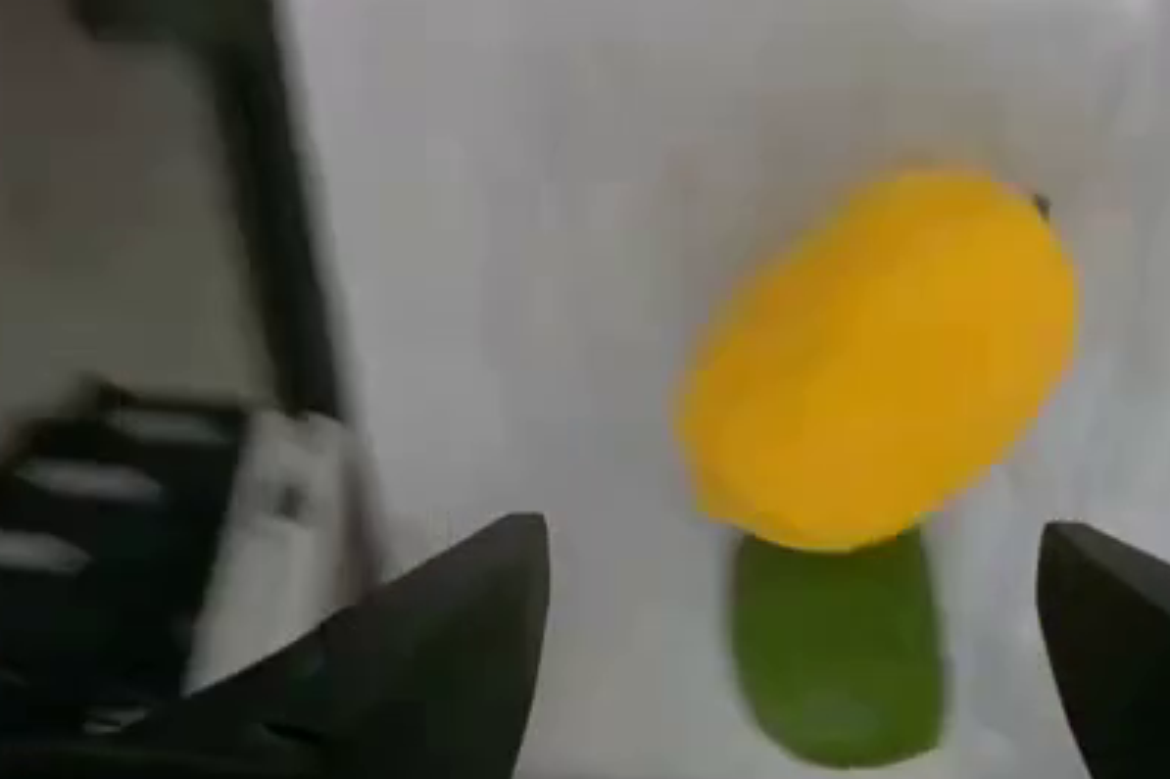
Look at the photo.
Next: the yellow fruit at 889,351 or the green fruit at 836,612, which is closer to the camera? yellow fruit
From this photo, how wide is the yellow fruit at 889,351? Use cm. 4.5
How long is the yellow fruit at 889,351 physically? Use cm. 6.5
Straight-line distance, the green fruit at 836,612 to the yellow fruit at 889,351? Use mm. 54
